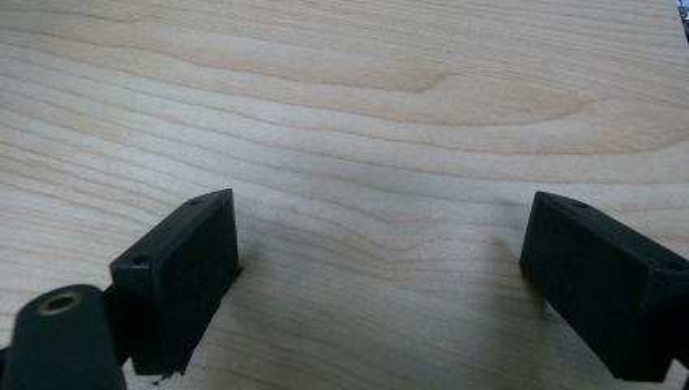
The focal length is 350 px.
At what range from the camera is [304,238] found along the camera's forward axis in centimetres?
10.5

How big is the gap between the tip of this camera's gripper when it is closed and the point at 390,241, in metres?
0.01

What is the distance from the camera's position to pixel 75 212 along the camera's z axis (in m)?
0.11

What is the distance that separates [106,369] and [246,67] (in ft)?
0.39

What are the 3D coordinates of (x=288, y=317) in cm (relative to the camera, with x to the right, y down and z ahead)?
(-1.5, 3.3, 9.4)

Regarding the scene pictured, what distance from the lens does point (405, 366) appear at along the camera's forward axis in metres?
0.09

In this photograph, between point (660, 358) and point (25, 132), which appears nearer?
point (660, 358)

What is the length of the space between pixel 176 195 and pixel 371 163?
63 mm

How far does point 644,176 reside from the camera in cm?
11.4

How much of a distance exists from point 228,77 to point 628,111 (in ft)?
0.49

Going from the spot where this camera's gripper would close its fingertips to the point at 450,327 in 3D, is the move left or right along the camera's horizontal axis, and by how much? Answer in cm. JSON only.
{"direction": "right", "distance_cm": 1.9}

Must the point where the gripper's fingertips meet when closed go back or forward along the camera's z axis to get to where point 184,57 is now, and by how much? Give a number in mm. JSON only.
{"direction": "forward", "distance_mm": 29}

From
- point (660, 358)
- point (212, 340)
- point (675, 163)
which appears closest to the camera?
point (660, 358)

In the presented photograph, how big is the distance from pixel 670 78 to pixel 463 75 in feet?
0.26

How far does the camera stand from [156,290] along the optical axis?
0.06 m

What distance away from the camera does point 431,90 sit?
13.2cm

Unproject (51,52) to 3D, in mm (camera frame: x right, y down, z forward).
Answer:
(-119, -58, 143)

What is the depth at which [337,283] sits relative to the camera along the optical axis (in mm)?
98

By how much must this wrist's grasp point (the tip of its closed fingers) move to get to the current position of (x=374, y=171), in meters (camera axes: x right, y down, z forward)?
(0.001, -0.014, 0.003)

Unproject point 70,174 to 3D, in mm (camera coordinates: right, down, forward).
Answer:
(-90, -7, 116)

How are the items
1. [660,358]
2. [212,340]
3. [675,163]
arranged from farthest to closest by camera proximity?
[675,163] > [212,340] > [660,358]

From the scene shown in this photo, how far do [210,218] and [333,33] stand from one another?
105mm

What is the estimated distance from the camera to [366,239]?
0.10 metres

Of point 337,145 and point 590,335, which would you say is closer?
point 590,335

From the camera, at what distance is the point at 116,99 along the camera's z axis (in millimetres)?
131

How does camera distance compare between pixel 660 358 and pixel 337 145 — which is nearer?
pixel 660 358

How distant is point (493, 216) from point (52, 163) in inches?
5.70
